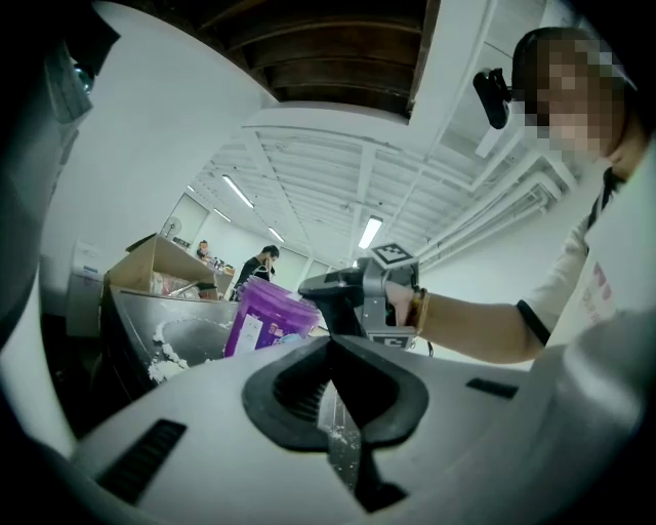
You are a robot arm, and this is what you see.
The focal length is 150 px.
**depth from camera for the spot at pixel (377, 258)
Give it in feet. Just the number.**
0.7

**Identify whichever of the spot at pixel (464, 224) and the spot at pixel (417, 239) lies farther from the camera.**
spot at pixel (417, 239)

**depth of the spot at pixel (359, 140)
Give it in feet. Just the number.**
3.9

**camera to the spot at pixel (296, 272) distance pls
Give it in feet. Just the number.**
15.5

